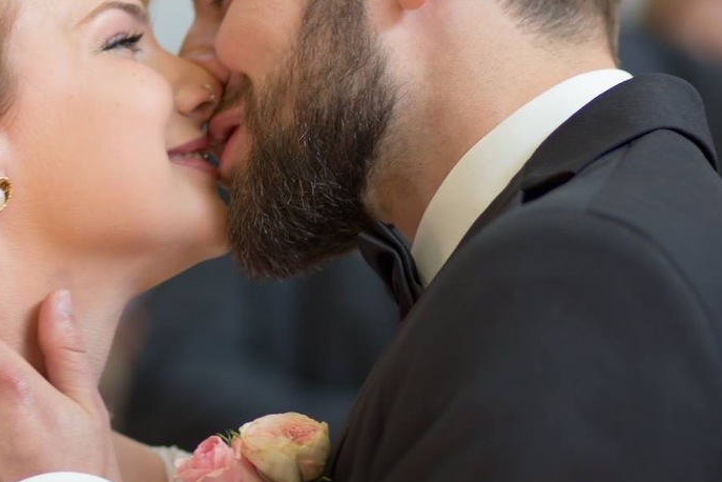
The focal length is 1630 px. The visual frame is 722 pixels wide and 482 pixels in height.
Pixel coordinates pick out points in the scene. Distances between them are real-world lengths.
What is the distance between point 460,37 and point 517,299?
18.4 inches

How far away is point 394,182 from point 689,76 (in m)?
1.40

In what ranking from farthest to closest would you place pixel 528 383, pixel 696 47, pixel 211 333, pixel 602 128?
pixel 696 47
pixel 211 333
pixel 602 128
pixel 528 383

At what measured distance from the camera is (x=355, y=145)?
1.77 meters

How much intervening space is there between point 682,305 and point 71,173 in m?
0.72

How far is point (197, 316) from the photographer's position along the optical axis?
3.17 meters

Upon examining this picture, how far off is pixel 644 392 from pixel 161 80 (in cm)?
73

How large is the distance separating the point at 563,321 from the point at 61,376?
0.64 metres

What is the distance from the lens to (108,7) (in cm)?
184

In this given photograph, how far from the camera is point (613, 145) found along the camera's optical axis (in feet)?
5.14

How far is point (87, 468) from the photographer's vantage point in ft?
5.42

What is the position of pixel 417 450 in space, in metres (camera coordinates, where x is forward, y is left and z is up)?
(1.37, -0.05, -0.17)

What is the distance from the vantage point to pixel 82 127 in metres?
1.78

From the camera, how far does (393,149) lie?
1.78 m

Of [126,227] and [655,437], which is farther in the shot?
[126,227]

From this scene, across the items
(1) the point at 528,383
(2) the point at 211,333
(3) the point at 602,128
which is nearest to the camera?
(1) the point at 528,383

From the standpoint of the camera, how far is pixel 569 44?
1.78 m

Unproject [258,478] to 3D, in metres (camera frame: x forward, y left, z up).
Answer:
(1.63, 0.10, -0.23)

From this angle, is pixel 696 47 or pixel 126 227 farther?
pixel 696 47

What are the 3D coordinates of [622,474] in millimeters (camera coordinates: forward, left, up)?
(1330, -205, -183)

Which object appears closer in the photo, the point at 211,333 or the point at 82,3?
the point at 82,3

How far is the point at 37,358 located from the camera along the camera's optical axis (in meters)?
1.82

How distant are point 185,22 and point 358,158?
3.15 metres
